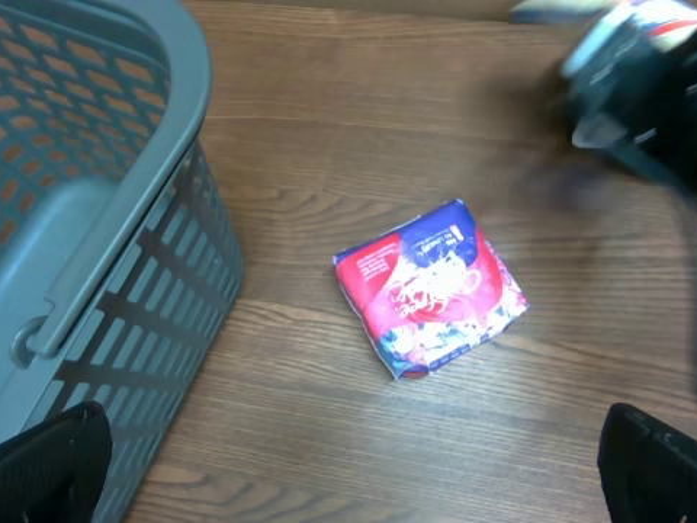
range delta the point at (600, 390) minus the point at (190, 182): 0.161 m.
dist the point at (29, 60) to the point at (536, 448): 0.497 m.
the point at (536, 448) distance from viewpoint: 0.414 m.
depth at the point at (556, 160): 0.501 m.
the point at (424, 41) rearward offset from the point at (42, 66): 0.241 m.
